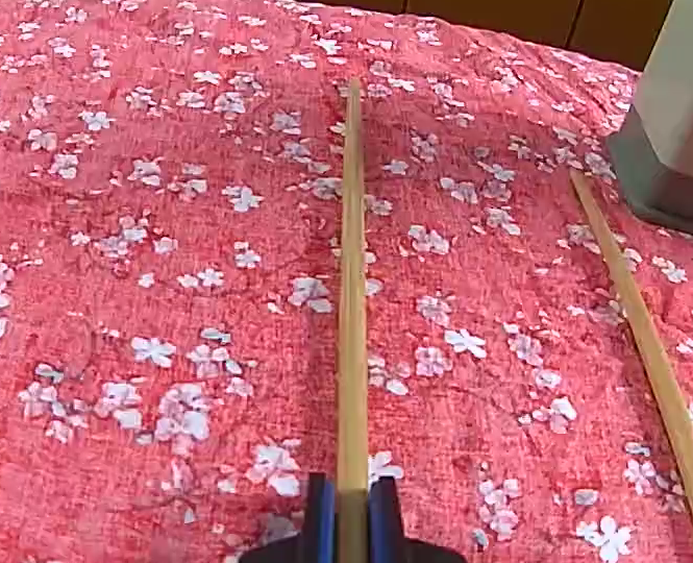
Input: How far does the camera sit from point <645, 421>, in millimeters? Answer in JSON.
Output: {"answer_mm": 147}
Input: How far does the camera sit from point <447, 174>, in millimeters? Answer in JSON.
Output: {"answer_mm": 207}
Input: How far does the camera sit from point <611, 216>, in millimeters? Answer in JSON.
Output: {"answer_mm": 208}
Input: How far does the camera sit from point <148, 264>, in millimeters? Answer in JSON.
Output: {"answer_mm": 161}
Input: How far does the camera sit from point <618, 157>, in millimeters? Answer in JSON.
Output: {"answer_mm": 229}
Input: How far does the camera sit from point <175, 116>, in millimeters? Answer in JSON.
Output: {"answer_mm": 211}
